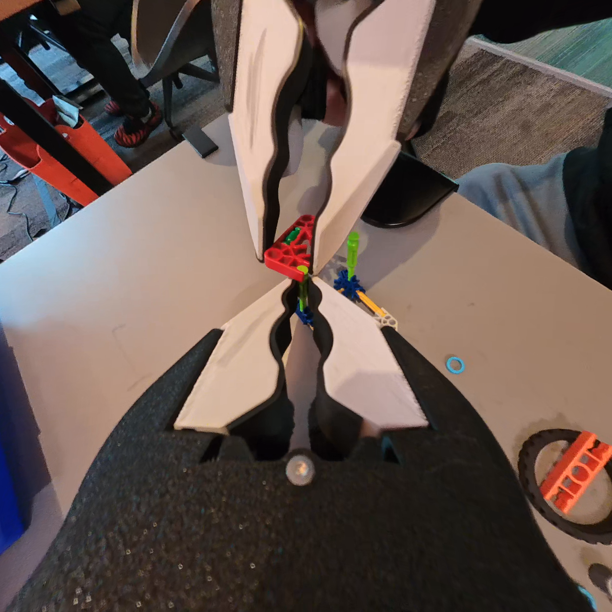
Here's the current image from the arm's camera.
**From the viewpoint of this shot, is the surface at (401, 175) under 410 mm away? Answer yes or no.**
Yes.

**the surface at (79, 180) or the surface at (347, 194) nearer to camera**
The surface at (347, 194) is in front.

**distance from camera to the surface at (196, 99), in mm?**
Estimated at 1490 mm.

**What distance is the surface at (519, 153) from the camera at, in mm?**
I'd say 1058 mm.

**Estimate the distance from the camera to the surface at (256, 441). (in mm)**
Estimated at 72 mm.

